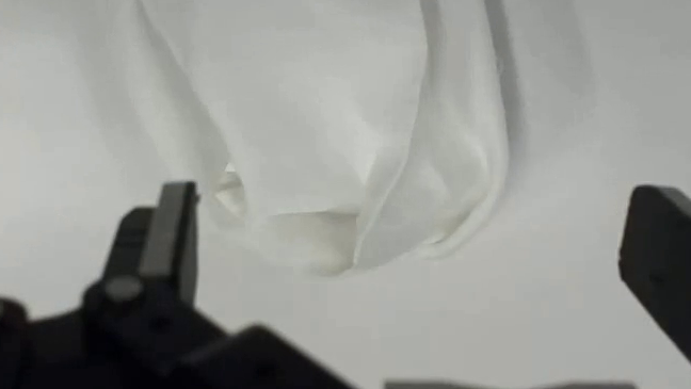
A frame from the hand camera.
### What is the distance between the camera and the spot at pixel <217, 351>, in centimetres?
About 9.7 cm

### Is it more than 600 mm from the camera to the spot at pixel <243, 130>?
No

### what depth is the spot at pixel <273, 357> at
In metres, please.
About 0.096 m

